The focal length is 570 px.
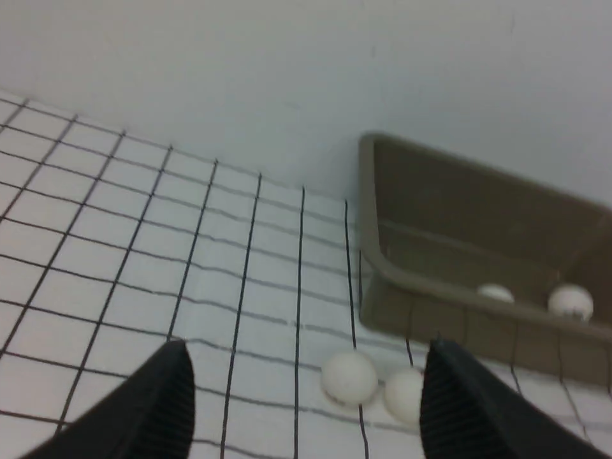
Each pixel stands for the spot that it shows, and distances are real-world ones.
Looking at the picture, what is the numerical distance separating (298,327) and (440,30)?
27.9cm

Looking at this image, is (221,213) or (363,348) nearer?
(363,348)

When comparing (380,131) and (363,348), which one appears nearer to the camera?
(363,348)

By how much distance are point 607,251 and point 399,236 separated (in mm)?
207

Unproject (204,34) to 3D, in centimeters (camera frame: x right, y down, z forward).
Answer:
(-9.0, -17.3, 51.1)

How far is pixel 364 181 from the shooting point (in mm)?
481

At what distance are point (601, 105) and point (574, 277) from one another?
0.181 metres

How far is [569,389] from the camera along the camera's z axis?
508 mm

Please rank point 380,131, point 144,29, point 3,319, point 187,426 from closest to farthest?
point 187,426
point 3,319
point 144,29
point 380,131

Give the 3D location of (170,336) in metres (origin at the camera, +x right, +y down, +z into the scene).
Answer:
(-0.095, 0.076, 0.404)

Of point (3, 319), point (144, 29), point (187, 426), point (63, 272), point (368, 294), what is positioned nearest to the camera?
point (187, 426)

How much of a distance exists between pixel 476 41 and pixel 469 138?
94 millimetres

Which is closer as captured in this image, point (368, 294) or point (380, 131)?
point (368, 294)

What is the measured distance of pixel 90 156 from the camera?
52.8 centimetres

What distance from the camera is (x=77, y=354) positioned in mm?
369

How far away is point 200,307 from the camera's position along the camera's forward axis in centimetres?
43.4

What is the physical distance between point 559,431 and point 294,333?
1.218 ft

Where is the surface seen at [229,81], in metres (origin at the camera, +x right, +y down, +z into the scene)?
(-0.071, -0.138, 0.536)

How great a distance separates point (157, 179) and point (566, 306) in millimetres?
406

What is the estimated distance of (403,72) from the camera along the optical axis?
52.1 centimetres

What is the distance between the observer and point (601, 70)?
0.511 metres

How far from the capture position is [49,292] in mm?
399

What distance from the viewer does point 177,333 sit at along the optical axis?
40.8 cm
